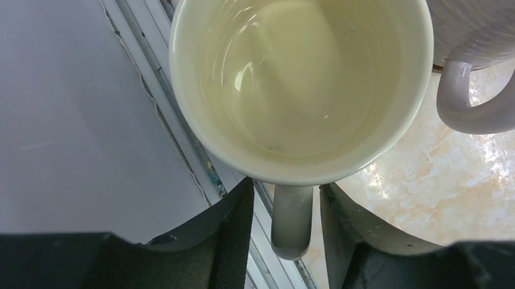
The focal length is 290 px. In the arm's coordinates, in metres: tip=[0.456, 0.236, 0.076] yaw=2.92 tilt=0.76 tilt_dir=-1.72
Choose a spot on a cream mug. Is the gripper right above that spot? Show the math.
Cream mug: pixel (297, 174)
Where the gripper would land: (286, 185)
Gap right in the image: about 0.008 m
Gap up in the image: about 0.015 m
Image right, in the arm's axes = (cos(yaw), sin(yaw)) = (cos(2.92), sin(2.92)) = (-0.976, 0.220)
Image up, in the arm's axes = (-sin(yaw), cos(yaw)) = (-0.220, -0.976)
Move = gap right * image right + gap up * image up = 0.008 * (-0.976, 0.220) + 0.015 * (-0.220, -0.976) = (-0.011, -0.013) m
New position = tip + move = (0.456, 0.236) + (-0.011, -0.013) = (0.445, 0.223) m
Length of the move = sqrt((-0.011)^2 + (-0.013)^2) = 0.017 m
Lined up (within 0.02 m)? 0.017 < 0.02, so yes
